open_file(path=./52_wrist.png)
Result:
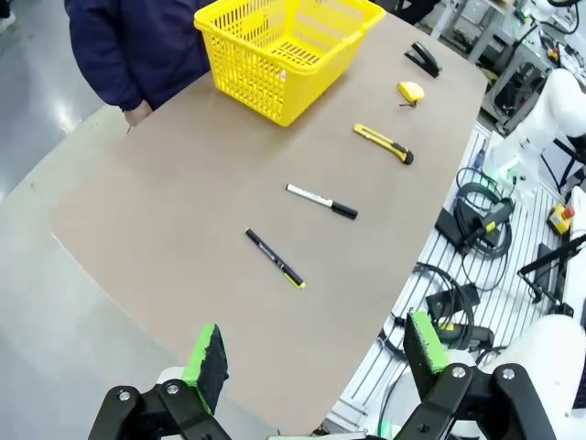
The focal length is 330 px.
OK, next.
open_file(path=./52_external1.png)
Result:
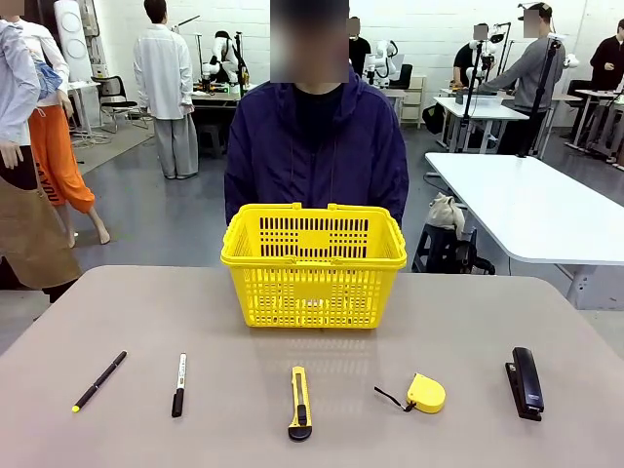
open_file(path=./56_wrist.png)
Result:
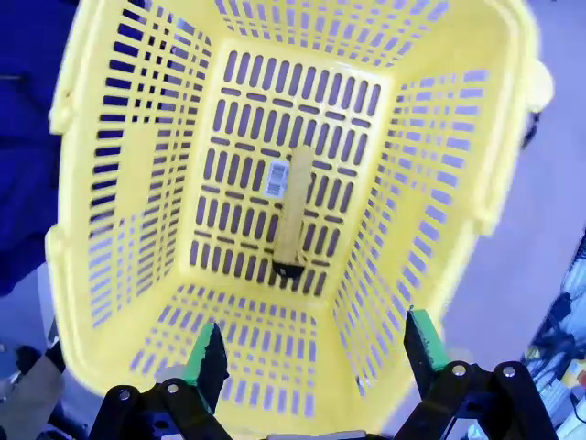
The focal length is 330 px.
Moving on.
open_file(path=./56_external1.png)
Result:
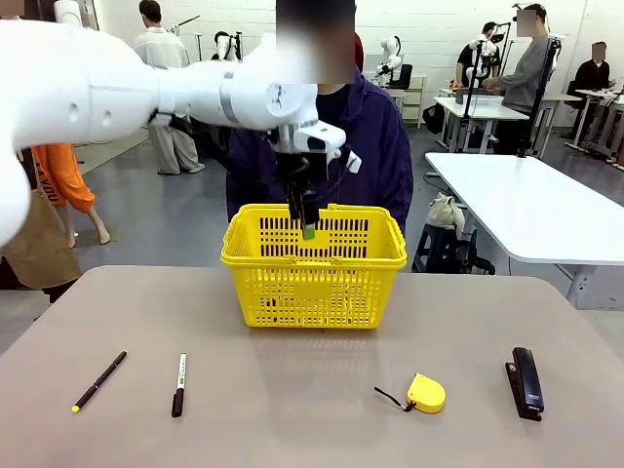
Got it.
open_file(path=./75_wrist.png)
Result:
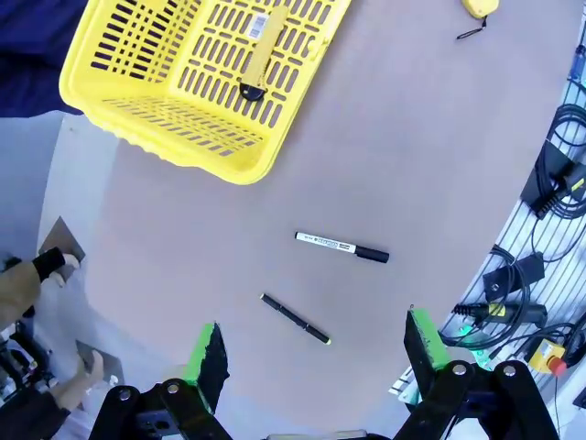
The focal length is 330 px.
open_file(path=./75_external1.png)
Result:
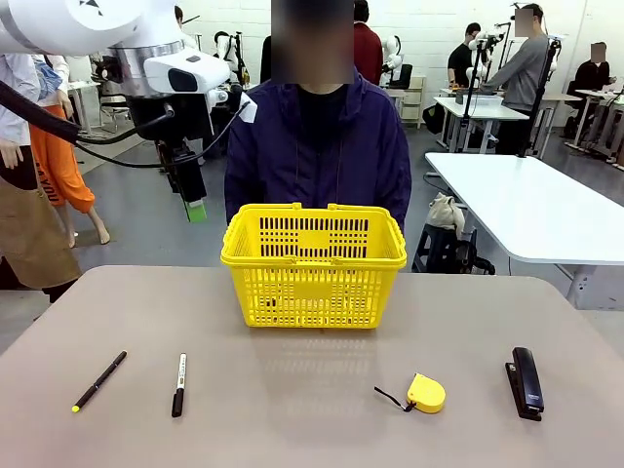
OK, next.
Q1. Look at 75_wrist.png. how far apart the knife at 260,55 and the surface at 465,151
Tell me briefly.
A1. Close to 0.312 m.

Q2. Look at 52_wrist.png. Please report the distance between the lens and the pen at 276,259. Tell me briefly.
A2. Maybe 0.532 m.

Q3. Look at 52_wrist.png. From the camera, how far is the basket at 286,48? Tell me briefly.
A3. That's 0.767 m.

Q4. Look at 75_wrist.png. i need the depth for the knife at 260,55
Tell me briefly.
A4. Maybe 0.403 m.

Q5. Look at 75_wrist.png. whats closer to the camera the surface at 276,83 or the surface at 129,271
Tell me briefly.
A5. It looks like the surface at 276,83 is nearer.

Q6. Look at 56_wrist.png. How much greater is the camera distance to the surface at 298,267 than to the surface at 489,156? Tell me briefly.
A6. Depth difference is 0.204 m.

